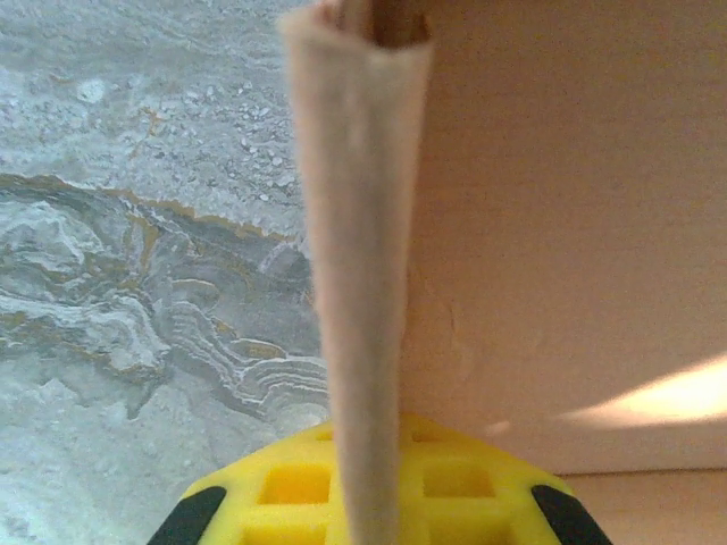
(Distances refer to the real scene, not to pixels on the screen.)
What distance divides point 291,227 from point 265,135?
0.04 metres

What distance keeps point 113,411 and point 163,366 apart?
2.0 centimetres

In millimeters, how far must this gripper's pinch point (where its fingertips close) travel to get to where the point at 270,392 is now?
49

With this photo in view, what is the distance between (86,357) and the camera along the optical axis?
138mm

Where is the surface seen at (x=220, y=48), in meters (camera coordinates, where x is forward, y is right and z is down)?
(0.161, -0.054, -0.082)

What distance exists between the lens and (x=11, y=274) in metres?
0.15

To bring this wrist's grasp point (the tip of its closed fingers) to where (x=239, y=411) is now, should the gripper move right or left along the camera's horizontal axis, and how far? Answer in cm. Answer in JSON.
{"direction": "left", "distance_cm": 4.0}

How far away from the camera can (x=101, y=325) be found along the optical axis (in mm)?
140

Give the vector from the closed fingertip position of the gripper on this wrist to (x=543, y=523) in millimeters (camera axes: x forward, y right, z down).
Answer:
(-39, 20, -4)

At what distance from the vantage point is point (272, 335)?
0.14m

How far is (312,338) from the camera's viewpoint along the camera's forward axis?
134mm

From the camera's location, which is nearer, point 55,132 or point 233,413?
point 233,413

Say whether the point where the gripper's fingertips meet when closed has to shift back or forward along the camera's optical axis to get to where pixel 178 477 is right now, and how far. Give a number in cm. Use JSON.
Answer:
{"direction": "forward", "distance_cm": 3.5}

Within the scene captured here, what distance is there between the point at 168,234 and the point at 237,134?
0.04 metres

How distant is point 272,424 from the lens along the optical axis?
5.09 inches

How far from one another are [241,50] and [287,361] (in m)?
0.11

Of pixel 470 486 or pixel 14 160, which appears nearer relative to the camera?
pixel 470 486

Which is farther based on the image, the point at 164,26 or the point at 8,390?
the point at 164,26

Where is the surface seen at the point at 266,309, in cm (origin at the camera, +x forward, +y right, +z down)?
(13.7, -3.2, 1.1)

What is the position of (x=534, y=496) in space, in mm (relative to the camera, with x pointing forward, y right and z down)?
(59, 22, 30)

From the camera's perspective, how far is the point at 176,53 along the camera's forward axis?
0.16m

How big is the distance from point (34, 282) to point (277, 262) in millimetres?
81

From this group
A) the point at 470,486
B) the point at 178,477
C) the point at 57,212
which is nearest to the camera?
the point at 470,486

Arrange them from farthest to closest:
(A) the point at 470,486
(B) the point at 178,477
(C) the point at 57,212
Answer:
1. (C) the point at 57,212
2. (B) the point at 178,477
3. (A) the point at 470,486

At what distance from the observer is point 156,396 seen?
13.3 cm

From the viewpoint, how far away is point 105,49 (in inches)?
6.49

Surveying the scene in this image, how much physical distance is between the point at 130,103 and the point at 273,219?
0.07 m
